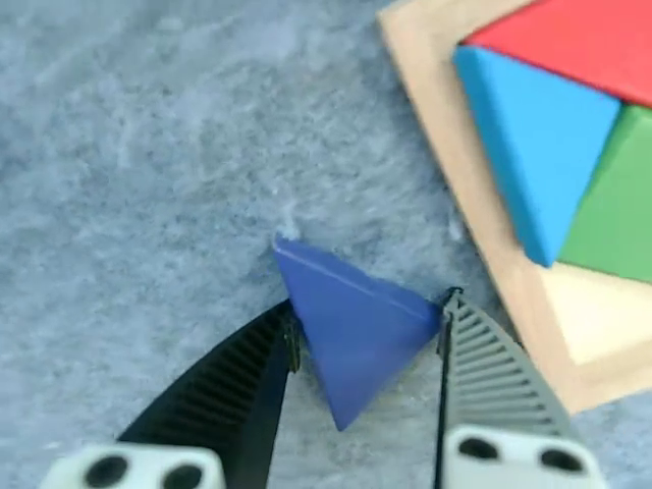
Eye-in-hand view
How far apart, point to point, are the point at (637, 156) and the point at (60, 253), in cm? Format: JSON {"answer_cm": 12.3}
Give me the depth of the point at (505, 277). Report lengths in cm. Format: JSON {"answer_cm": 10.5}
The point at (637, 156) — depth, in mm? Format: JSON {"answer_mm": 88}
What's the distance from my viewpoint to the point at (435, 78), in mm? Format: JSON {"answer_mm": 81}
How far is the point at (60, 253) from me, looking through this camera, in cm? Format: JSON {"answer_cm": 10.6}
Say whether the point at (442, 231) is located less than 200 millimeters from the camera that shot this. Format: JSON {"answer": true}
